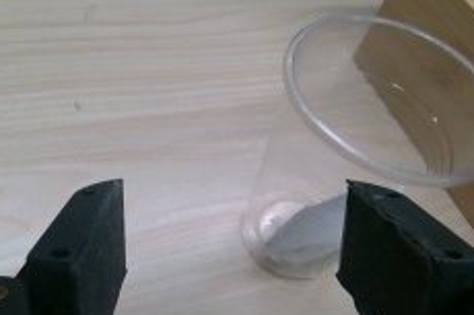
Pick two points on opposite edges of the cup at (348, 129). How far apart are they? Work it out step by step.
True size ≈ 8.8 cm
Endpoints: (252, 192), (463, 56)
Size in the image = sqrt((463 - 252)^2 + (192 - 56)^2) = 251 px
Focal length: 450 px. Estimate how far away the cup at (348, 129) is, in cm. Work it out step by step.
Depth = focal length * true size / size in the image = 450 * 8.8 / 251 = 15.8 cm
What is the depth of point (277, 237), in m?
0.177
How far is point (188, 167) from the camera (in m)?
0.225
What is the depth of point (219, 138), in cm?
23.8
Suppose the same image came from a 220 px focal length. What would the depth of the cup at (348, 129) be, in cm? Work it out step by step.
Depth = focal length * true size / size in the image = 220 * 8.8 / 251 = 7.7 cm
